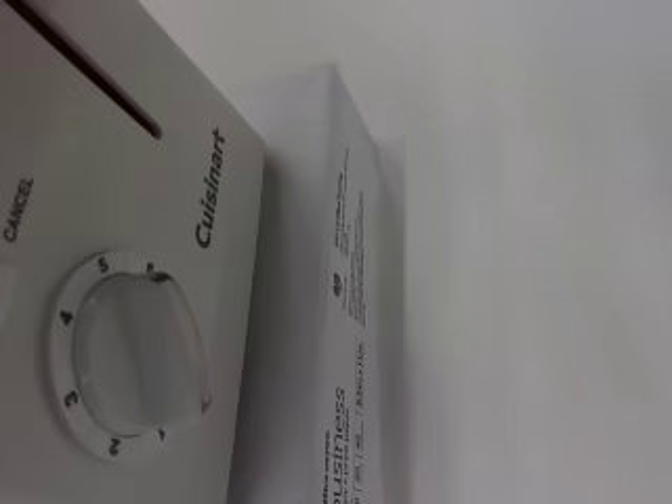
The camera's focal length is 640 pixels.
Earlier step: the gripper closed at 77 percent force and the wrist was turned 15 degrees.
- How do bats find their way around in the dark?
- Many bats make high-pitched calls and listen for the echoes.
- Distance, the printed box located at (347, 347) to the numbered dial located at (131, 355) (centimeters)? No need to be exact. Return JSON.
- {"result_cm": 8}
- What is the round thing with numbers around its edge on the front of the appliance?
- A control dial
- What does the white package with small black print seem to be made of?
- Paper or cardboard
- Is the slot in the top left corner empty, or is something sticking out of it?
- It looks empty
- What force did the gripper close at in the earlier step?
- 77 percent
